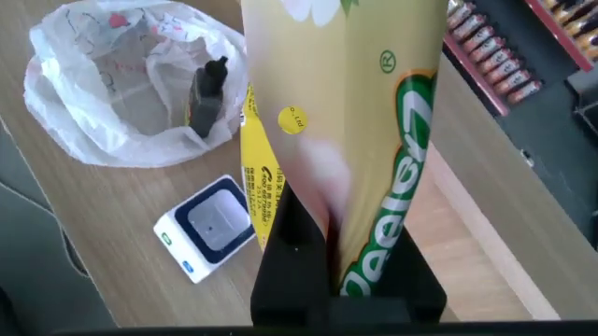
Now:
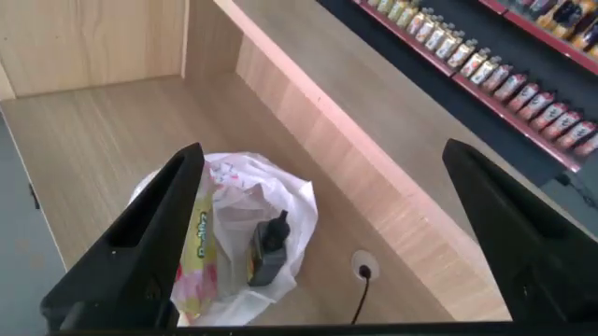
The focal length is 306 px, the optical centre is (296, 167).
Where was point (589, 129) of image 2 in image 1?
[524, 77]
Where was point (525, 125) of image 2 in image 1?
[473, 67]
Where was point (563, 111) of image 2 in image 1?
[508, 57]
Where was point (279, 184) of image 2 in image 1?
[222, 35]
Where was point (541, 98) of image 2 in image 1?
[493, 42]
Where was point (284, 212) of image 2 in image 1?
[224, 58]
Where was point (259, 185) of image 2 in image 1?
[202, 38]
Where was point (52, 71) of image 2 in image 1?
out of view
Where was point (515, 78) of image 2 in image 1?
[474, 19]
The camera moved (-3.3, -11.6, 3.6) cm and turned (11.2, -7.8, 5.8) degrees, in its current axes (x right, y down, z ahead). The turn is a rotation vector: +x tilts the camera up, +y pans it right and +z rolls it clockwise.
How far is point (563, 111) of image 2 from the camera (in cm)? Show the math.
Same point in image 1: (508, 57)
Lens distortion: small
Corrected for the turn = (508, 57) rotated by (-11.2, 7.8, -5.8) degrees = (550, 89)
Parallax in y = 89 - 111 = -22 px
Pixels from centre = 89 - 167 = -78 px
Depth = (focal length × move down - pixels from centre × move ahead) / parallax = (306 × (-11.6) - (-78) × 3.6) / (-22) = (-3549.6 - (-280.8)) / (-22) = -3268.8 / (-22) = 148.6 cm
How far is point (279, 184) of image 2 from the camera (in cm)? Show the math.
Same point in image 1: (222, 35)
Lens distortion: small
Corrected for the turn = (222, 35) rotated by (-11.2, 7.8, -5.8) degrees = (259, 109)
Parallax in y = 109 - 184 = -75 px
Pixels from centre = 109 - 167 = -58 px
Depth = (focal length × move down - pixels from centre × move ahead) / parallax = (306 × (-11.6) - (-58) × 3.6) / (-75) = (-3549.6 - (-208.8)) / (-75) = -3340.8 / (-75) = 44.5 cm
